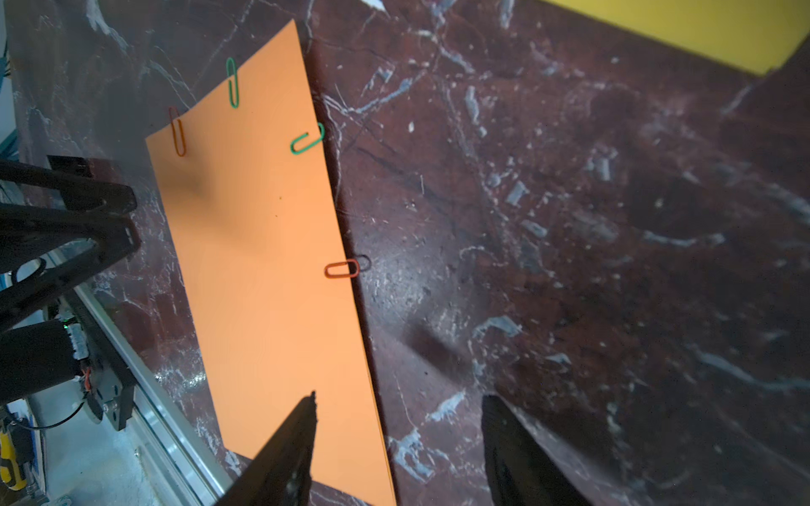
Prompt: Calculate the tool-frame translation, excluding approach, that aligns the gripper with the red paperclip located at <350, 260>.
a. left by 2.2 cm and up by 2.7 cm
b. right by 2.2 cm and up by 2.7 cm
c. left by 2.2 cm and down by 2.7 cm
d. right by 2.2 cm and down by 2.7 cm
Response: a.

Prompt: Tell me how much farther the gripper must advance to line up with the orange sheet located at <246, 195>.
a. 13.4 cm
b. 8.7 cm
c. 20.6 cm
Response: b.

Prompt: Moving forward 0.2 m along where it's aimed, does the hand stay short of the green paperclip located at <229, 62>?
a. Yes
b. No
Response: b.

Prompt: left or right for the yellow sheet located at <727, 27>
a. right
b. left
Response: a.

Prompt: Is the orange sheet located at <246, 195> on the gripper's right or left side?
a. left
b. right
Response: a.

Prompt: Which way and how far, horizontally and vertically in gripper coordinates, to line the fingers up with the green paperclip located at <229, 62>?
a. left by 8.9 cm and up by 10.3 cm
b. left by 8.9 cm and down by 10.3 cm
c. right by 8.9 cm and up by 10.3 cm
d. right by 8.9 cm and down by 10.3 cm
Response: a.

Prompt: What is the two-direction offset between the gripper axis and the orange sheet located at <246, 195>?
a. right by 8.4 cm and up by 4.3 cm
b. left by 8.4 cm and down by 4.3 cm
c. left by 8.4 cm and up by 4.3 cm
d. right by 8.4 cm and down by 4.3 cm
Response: c.

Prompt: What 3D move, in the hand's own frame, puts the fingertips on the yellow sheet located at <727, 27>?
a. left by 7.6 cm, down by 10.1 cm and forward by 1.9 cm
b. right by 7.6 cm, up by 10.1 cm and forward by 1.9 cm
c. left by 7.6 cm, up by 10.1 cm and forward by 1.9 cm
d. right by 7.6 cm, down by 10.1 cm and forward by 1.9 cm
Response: b.

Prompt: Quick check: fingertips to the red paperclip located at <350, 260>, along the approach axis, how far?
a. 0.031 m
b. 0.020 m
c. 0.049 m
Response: c.

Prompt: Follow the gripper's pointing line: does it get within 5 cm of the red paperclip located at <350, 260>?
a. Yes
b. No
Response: a.

